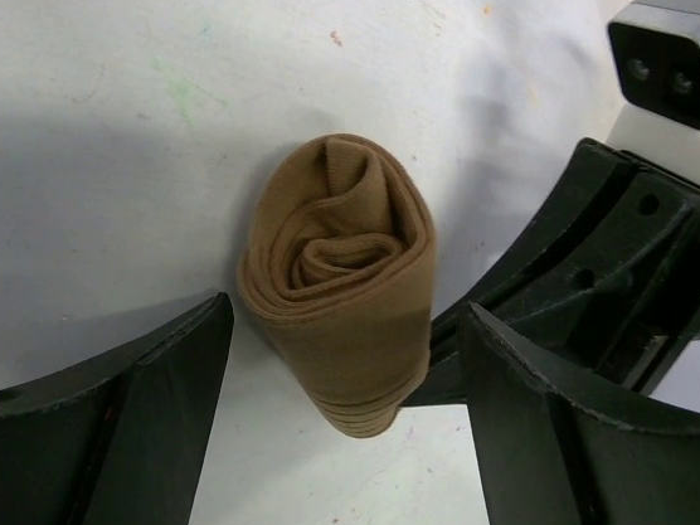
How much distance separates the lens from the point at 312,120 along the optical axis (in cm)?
17.2

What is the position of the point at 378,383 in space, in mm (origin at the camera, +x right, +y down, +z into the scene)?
(9, 37, 154)

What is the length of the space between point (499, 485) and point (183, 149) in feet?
0.387

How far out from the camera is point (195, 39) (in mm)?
137

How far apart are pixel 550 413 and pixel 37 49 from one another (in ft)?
0.425

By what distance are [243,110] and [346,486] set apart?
168 millimetres

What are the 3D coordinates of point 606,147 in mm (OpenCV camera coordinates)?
(101, -45, 190)

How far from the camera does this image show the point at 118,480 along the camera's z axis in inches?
3.32

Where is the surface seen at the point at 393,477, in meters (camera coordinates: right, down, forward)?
(0.022, 0.109, 0.250)

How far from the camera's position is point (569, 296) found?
171mm

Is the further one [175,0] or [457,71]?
[457,71]

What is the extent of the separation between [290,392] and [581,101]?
29.4 cm

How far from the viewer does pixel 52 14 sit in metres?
0.112

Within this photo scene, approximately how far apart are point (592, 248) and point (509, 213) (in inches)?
4.82

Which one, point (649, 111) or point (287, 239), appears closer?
point (287, 239)

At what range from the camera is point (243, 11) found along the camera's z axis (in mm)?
145

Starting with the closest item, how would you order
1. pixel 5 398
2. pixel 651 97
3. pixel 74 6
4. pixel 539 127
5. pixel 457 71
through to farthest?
pixel 5 398
pixel 74 6
pixel 651 97
pixel 457 71
pixel 539 127

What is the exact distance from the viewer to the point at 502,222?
288 mm

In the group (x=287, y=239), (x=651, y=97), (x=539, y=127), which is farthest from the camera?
(x=539, y=127)

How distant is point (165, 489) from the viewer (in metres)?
0.104

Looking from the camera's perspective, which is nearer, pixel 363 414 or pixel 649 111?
pixel 363 414

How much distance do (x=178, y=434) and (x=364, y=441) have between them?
13.3cm

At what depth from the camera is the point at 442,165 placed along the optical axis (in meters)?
0.233
